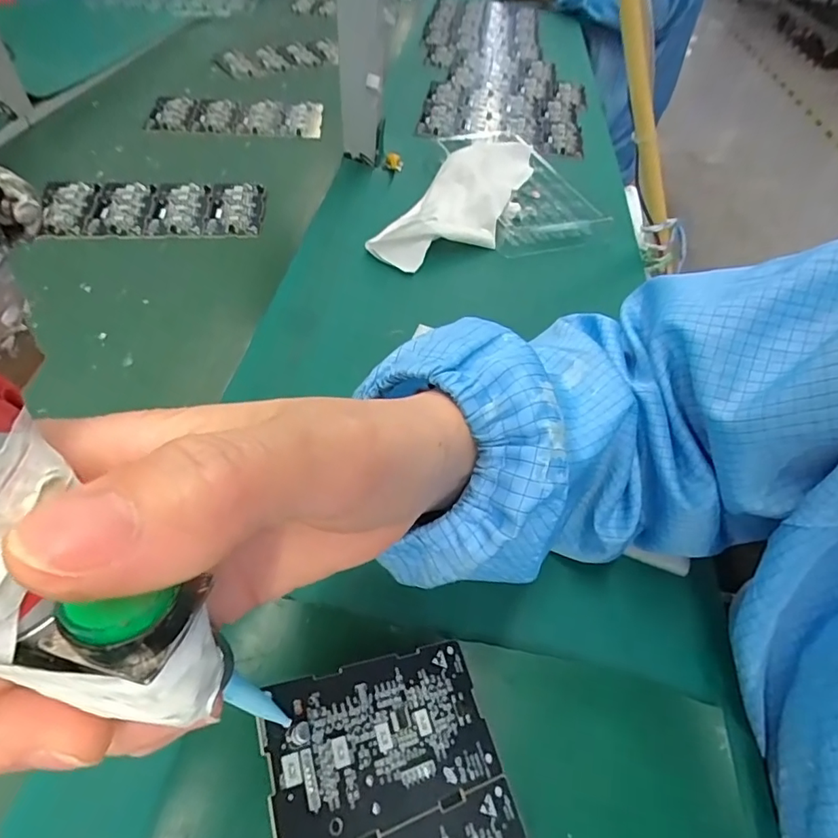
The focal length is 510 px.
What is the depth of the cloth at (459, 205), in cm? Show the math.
Edge pixels: (524, 142), (404, 272)
Real size ≈ 18.8 cm
Size in the image = √((524 − 404)² + (272 − 142)²) = 177 px
Distance from the camera = focal length × real size / size in the image = 510 × 18.8 / 177 = 54.2 cm
